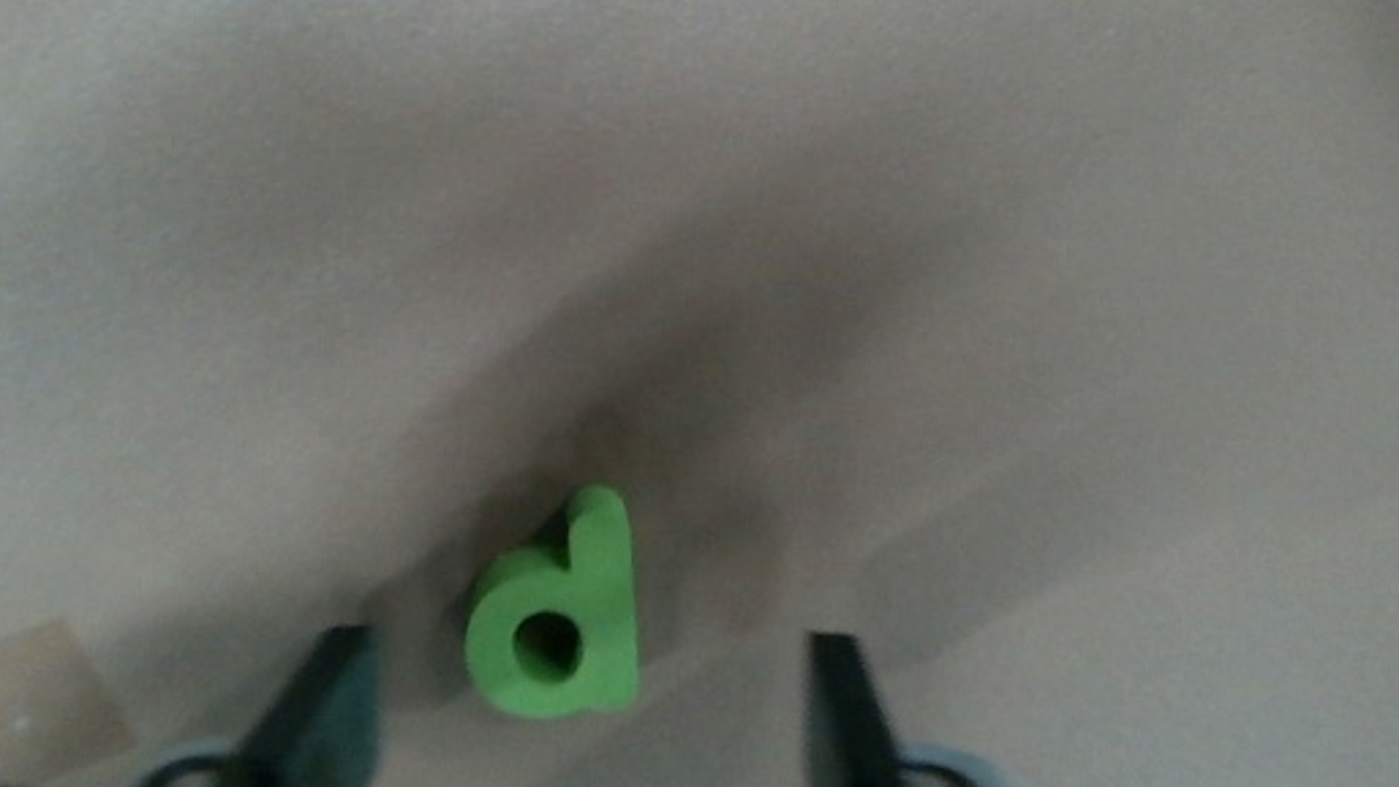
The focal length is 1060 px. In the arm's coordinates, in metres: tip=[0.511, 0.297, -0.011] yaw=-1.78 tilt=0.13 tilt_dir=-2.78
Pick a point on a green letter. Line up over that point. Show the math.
Green letter: at (556, 608)
Spot straight below the gripper: (598, 676)
Error right in the picture: about -0.006 m
Error up in the picture: about 0.018 m
Picture right, in the arm's axes = (cos(yaw), sin(yaw)) = (cos(-1.78), sin(-1.78)) = (-0.208, -0.978)
Picture up, in the arm's axes = (-sin(yaw), cos(yaw)) = (0.978, -0.208)
Move = error right * picture right + error up * picture up = -0.006 * (-0.208, -0.978) + 0.018 * (0.978, -0.208) = (0.019, 0.002) m
Target = tip + move = (0.511, 0.297) + (0.019, 0.002) = (0.530, 0.299) m
Length of the move = sqrt(0.019^2 + 0.002^2) = 0.019 m
Lined up before the move (within 0.02 m)? 0.019 < 0.02, so yes
